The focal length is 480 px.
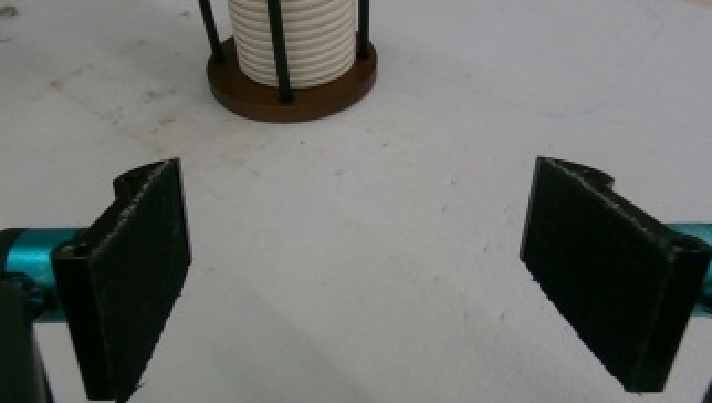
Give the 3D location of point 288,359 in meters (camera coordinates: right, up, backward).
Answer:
(-0.025, -0.057, -0.172)

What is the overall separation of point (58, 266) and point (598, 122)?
276mm

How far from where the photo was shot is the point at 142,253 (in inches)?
3.23

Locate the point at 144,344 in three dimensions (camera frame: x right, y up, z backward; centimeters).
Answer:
(-3.7, -2.5, -8.1)

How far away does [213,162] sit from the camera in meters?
0.247

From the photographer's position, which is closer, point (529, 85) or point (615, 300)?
point (615, 300)

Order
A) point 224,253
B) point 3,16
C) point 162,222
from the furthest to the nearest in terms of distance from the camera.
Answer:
point 3,16, point 224,253, point 162,222

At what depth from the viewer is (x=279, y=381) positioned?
0.544 ft

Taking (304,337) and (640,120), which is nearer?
(304,337)

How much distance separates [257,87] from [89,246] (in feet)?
0.733

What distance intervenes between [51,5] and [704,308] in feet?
1.551

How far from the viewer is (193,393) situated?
0.530 ft

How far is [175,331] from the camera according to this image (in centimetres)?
17.8

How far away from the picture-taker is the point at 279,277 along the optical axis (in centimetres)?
19.7

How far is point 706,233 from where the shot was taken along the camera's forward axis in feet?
0.284

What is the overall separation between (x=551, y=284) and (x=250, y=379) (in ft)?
0.362

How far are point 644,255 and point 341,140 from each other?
196 millimetres

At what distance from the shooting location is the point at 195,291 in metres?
0.191

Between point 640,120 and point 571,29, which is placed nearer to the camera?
point 640,120

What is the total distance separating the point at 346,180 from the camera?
0.783 feet

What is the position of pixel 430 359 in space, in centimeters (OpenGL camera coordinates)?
(2.6, -5.7, -17.3)

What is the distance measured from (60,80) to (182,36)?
0.294 feet

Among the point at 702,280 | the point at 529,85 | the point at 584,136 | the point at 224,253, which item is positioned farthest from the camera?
the point at 529,85
